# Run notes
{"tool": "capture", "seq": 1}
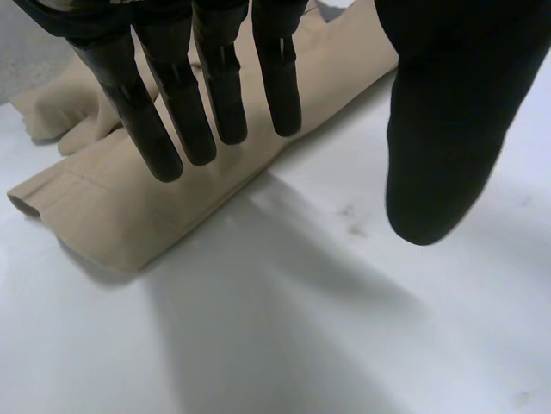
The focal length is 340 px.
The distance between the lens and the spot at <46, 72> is 607 mm.
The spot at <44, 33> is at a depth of 584 mm.
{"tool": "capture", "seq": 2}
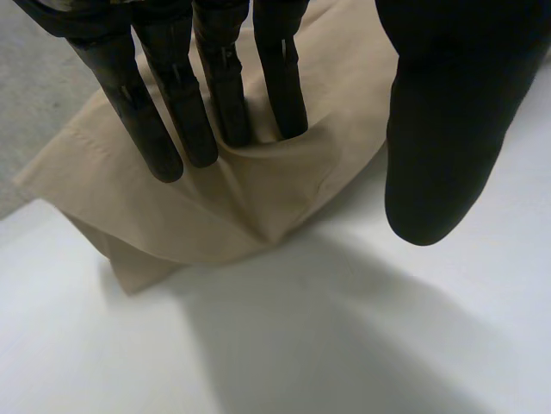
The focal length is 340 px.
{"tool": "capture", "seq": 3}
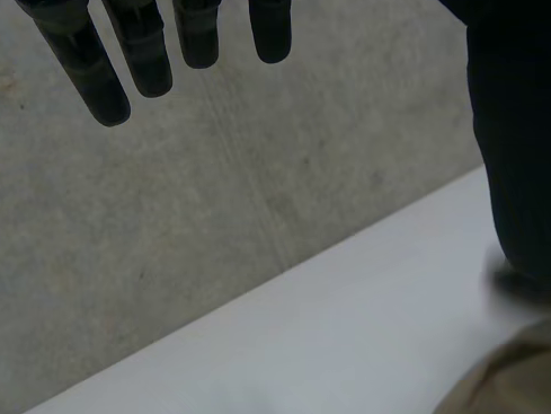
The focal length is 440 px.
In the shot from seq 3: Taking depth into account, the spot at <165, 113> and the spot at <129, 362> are 365 mm apart.
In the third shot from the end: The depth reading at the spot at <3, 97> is 588 mm.
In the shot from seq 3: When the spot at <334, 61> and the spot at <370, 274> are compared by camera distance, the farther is the spot at <334, 61>.
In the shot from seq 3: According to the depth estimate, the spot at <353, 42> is 737 mm from the camera.
